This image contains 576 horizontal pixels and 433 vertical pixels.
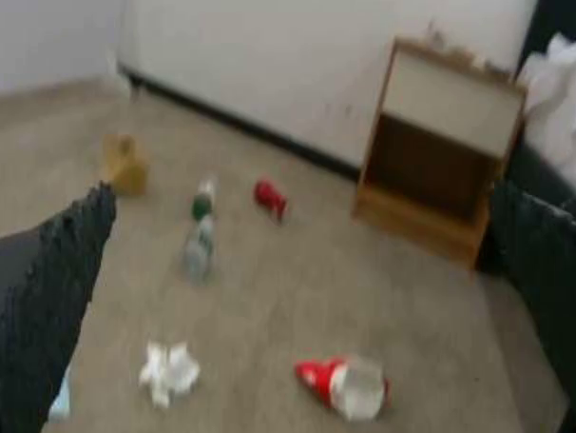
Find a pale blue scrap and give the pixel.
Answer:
(59,403)

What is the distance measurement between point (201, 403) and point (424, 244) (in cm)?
94.2

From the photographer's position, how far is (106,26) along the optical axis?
5.782ft

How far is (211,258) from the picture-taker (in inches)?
40.73

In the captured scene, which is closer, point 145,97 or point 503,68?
point 503,68

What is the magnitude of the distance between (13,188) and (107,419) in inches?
23.19

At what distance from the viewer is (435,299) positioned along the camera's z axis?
1.200 meters

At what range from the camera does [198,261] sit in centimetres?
94.4

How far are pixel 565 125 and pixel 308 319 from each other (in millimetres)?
660

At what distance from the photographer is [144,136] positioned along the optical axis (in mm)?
1486

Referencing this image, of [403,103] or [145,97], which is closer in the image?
[403,103]

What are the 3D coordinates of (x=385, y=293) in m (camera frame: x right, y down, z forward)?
(0.237, 0.141, 1.151)

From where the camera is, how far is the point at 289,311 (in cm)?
96.9

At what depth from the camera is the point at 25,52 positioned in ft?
4.601

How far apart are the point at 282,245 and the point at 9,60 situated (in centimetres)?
93.7

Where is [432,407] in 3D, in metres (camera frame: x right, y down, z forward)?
(0.263, 0.263, 0.865)

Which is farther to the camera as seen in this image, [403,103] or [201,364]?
[403,103]

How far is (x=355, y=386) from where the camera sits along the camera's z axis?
78.1 centimetres
